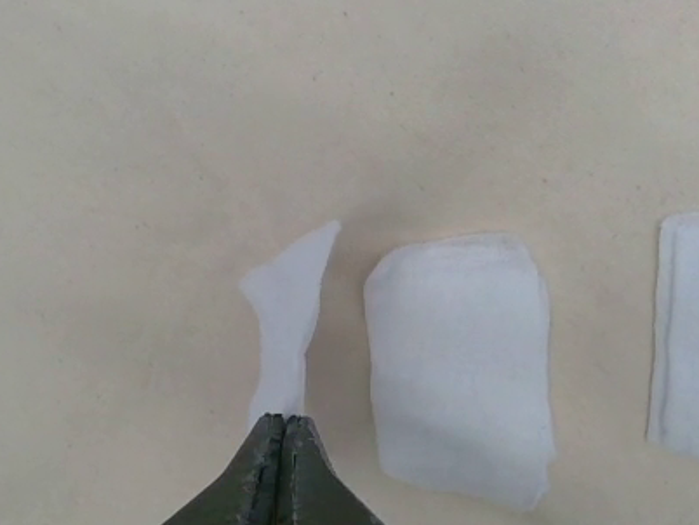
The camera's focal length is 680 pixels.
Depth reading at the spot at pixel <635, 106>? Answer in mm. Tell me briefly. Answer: Estimated at 190 millimeters.
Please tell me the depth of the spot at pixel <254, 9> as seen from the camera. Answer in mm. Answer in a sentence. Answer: That's 205 millimeters.
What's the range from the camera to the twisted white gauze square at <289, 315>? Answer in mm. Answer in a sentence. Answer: It's roughly 206 millimeters from the lens.
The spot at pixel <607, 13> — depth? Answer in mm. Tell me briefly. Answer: Looks like 191 millimeters.
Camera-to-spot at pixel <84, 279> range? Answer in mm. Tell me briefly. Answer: Maybe 216 millimeters.
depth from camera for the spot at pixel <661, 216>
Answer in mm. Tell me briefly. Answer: 190 millimeters from the camera.
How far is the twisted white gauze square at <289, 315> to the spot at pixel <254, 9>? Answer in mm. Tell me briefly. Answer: About 91 millimeters.
